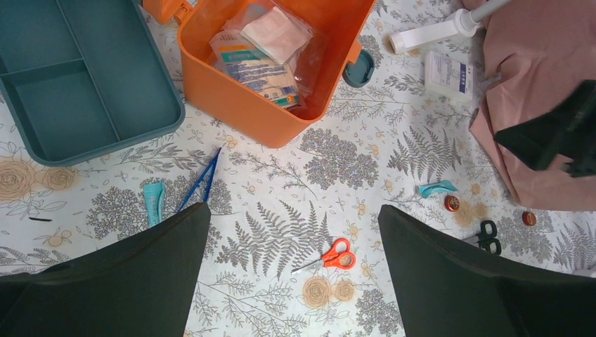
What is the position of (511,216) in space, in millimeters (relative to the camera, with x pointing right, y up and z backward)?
(385, -81, -544)

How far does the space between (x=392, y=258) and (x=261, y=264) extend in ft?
0.903

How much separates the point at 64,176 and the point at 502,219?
0.659m

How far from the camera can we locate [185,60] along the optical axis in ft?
0.921

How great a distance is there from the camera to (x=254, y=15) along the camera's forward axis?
17.06 inches

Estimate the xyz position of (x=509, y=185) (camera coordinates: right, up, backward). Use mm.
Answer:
(379, -25, -539)

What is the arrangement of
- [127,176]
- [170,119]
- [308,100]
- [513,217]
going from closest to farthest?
[127,176]
[170,119]
[308,100]
[513,217]

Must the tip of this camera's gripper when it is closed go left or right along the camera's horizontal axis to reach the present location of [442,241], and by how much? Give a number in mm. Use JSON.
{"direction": "right", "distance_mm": 47}

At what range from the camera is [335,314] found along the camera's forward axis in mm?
398

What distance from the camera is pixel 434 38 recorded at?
53.6 cm

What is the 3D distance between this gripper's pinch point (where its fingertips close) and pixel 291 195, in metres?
0.260

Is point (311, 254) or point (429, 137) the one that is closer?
point (311, 254)

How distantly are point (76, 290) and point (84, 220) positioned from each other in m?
0.324

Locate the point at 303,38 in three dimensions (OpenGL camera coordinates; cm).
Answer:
(0.6, 19.2, -43.5)

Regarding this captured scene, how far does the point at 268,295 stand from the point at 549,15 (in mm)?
600

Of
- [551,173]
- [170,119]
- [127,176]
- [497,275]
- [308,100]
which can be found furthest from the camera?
[551,173]

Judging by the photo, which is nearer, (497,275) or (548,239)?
(497,275)

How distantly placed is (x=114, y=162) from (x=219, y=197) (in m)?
0.124

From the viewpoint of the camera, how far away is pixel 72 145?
1.083 ft

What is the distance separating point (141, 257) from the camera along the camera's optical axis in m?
0.085

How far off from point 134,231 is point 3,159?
0.482ft

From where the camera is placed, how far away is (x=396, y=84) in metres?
0.509

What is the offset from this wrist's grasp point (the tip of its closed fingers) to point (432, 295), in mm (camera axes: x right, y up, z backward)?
(43, -19, 58)

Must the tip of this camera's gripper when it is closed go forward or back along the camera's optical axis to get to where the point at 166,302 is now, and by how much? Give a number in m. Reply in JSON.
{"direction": "back", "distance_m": 0.048}

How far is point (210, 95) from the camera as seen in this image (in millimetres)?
325

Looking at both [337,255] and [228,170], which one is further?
[337,255]

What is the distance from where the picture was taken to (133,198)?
34.3cm
